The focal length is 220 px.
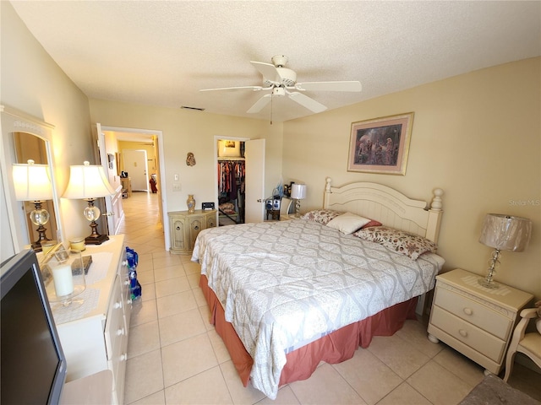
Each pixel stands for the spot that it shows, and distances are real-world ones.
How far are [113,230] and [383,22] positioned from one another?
12.7 feet

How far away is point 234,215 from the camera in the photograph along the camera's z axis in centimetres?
539

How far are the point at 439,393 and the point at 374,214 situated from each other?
1763 mm

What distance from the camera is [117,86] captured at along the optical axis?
259cm

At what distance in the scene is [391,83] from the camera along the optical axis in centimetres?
230

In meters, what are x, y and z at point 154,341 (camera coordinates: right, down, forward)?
(-1.01, 1.21, 1.93)

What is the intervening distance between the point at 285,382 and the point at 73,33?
2802 mm

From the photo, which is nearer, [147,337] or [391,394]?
[391,394]

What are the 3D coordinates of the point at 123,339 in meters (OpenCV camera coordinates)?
(-1.05, 0.98, 1.58)

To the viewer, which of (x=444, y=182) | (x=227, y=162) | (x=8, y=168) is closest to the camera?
(x=8, y=168)

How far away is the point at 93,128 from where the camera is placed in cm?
320

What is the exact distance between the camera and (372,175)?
290cm

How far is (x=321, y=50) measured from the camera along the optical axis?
1686mm

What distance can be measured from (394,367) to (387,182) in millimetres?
1889

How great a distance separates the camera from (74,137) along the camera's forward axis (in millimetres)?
2346

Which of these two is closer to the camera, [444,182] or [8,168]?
[8,168]

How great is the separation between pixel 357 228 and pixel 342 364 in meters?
1.47

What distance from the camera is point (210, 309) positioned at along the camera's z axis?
7.53 ft

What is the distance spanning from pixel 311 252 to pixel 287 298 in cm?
80

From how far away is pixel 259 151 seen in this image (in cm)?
389

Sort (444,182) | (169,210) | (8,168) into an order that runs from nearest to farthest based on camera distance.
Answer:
(8,168), (444,182), (169,210)

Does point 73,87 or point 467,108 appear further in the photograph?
point 73,87

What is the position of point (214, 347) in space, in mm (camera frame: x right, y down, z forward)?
(-479, 1234, 1889)
